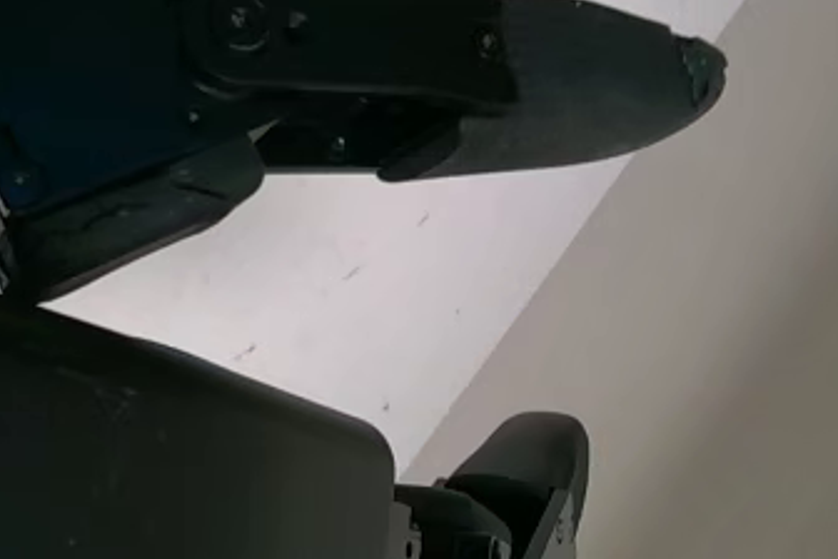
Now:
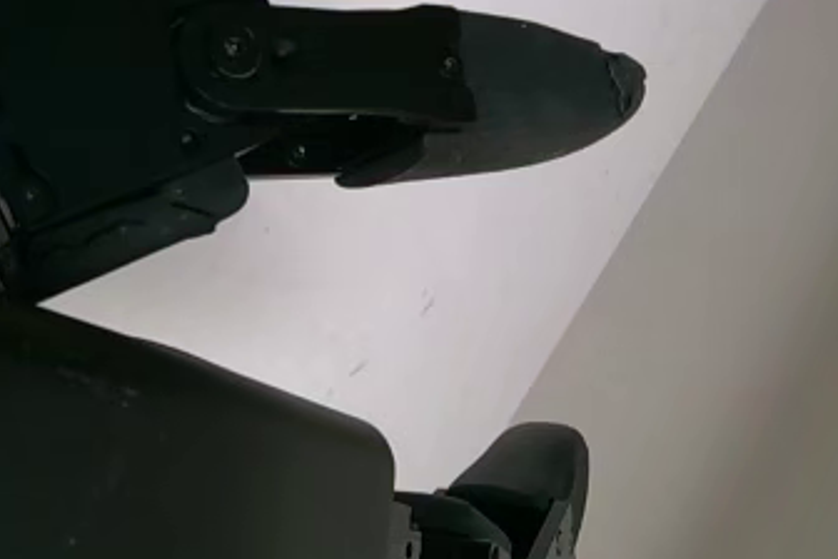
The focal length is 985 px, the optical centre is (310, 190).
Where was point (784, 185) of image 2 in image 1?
[792, 132]
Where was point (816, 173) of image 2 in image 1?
[825, 122]
